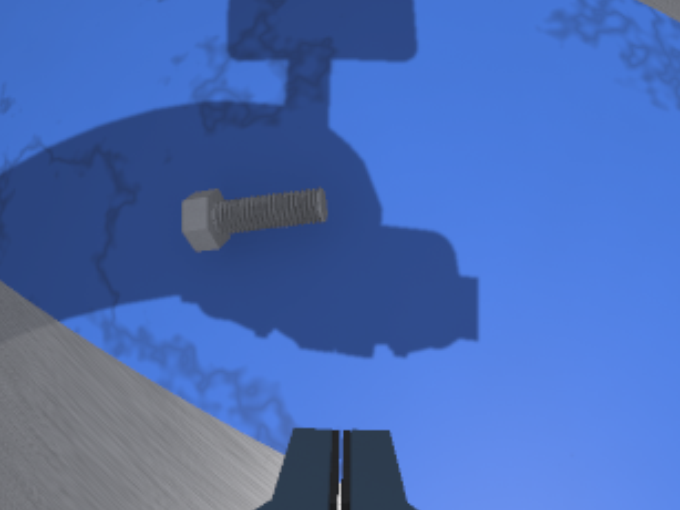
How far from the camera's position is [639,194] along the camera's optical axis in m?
0.149

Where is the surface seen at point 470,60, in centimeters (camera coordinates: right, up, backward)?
(4.8, 7.2, -16.6)

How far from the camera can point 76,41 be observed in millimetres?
204

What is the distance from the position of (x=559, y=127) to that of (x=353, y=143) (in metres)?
0.074

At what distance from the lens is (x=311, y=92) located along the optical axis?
0.575ft

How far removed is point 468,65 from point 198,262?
12.3 cm

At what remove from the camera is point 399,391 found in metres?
0.155

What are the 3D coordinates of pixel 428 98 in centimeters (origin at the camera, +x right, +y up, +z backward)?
(3.1, 5.6, -16.7)

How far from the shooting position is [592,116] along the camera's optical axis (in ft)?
0.510

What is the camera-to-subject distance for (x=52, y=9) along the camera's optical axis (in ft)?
0.697

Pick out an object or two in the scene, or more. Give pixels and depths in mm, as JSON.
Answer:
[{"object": "bolt", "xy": [251, 213], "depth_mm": 157}]

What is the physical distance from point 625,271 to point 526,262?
37mm

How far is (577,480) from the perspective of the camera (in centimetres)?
14.0

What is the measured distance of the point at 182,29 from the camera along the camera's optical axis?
0.191 metres
